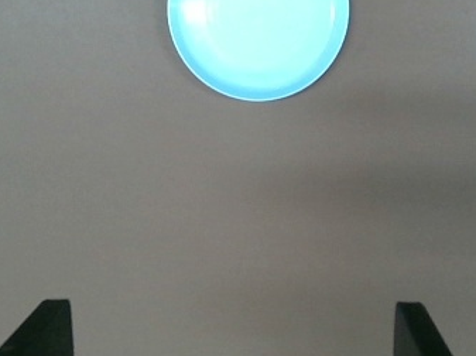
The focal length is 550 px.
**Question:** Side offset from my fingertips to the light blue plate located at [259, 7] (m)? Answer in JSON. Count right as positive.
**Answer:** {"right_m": 0.001}

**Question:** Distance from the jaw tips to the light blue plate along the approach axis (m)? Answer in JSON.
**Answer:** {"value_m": 0.420}

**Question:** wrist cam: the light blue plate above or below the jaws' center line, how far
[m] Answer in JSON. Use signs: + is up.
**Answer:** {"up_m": 0.149}

